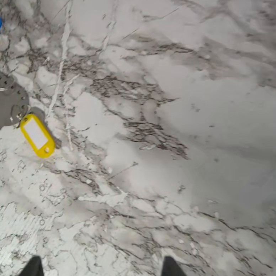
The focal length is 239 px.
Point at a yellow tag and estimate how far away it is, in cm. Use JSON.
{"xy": [36, 135], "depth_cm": 25.1}
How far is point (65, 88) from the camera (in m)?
0.26
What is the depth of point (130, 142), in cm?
24.0
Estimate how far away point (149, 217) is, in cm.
22.3
